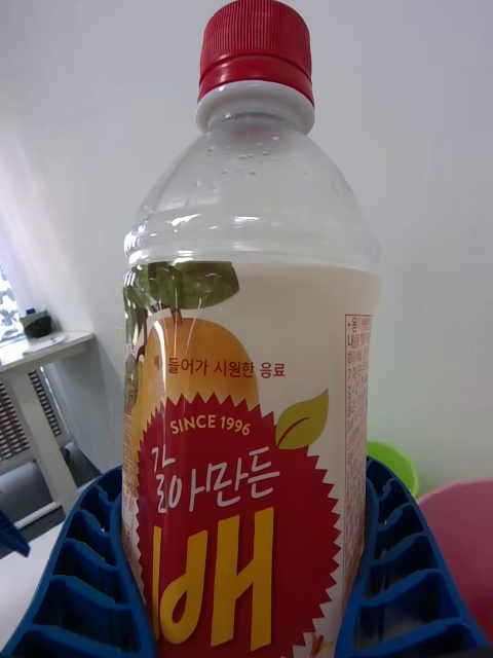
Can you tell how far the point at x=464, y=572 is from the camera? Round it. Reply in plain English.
Roughly 37 centimeters.
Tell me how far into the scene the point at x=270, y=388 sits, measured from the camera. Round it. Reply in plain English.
Depth: 8 centimeters.
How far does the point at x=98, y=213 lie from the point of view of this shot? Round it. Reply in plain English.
I'd say 111 centimeters.
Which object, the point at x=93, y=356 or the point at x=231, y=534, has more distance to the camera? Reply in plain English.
The point at x=93, y=356 lies farther out.
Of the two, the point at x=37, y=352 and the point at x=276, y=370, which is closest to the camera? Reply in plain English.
The point at x=276, y=370 is nearer.
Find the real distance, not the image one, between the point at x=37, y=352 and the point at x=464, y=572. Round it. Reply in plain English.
Best guess: 160 centimeters.
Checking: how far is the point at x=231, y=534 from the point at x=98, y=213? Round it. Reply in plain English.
Looks like 117 centimeters.
